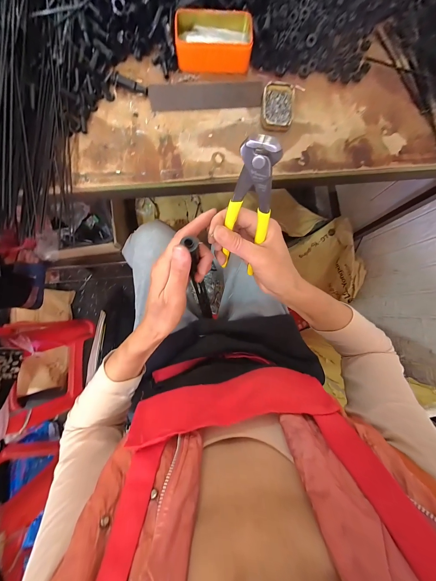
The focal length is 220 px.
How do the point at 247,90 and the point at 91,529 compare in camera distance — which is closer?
the point at 91,529

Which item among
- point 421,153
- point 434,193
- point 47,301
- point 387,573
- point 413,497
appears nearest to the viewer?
point 387,573

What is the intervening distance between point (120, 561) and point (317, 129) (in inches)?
25.68

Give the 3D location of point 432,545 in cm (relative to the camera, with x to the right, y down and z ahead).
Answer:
(13.3, 15.9, 13.8)

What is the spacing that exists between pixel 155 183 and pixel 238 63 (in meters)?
0.29

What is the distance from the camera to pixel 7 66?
441 mm

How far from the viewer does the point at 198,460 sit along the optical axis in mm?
208

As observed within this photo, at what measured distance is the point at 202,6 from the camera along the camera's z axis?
413mm

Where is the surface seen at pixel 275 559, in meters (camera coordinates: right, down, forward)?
(0.038, 0.178, 0.148)

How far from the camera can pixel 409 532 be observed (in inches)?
5.74

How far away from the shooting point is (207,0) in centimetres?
41.1

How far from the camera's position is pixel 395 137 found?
44.6 cm

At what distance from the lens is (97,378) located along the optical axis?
325 mm

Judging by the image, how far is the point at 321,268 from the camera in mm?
984

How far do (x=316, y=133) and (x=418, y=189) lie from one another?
0.43 metres

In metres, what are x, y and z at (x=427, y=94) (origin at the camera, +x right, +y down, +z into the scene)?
(0.426, -0.398, 0.451)

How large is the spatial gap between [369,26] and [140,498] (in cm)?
86.6

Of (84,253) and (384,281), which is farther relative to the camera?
(84,253)

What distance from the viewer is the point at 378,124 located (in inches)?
17.69

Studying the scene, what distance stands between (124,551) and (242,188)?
0.30m

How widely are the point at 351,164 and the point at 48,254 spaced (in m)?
1.05

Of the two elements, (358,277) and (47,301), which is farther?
(47,301)

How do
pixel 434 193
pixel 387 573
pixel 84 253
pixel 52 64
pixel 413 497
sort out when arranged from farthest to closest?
pixel 84 253 → pixel 434 193 → pixel 52 64 → pixel 413 497 → pixel 387 573
